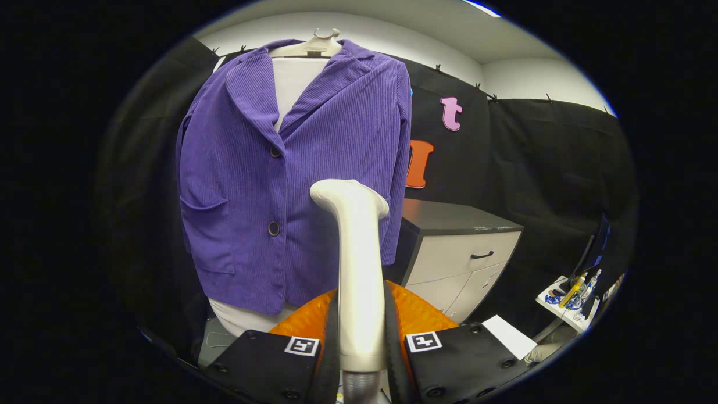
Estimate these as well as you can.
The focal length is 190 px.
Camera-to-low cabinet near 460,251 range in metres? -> Approximately 0.439 meters.
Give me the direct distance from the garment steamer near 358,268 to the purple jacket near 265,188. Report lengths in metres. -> That's roughly 0.212 meters.
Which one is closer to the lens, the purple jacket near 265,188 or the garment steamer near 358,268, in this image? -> The nearer one is the garment steamer.
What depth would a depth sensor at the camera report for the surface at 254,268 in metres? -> About 0.264 meters from the camera.
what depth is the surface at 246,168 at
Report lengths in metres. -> Approximately 0.249 meters.
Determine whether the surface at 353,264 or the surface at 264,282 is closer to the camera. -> Should be the surface at 353,264.
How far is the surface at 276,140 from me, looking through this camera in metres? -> About 0.237 meters.
